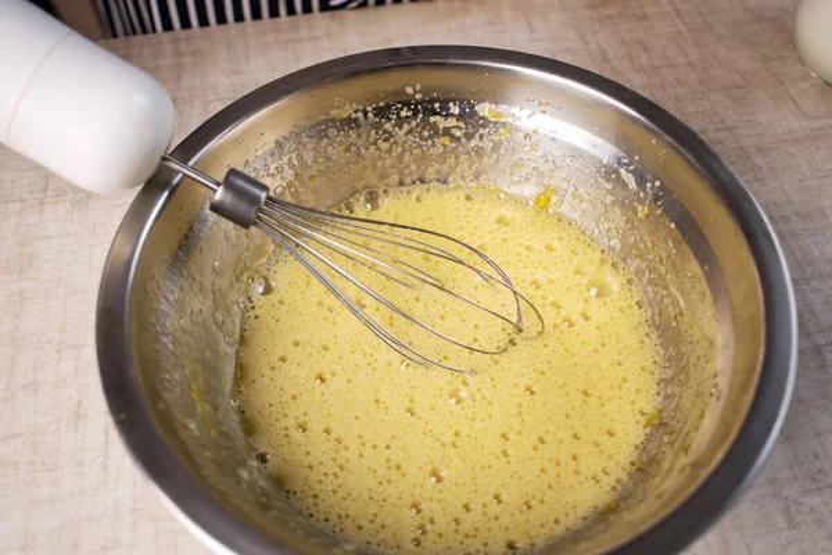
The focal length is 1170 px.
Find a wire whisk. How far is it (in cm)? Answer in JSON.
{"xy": [382, 262], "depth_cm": 38.2}
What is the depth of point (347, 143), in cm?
41.3
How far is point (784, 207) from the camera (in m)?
0.424
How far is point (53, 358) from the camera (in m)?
0.391
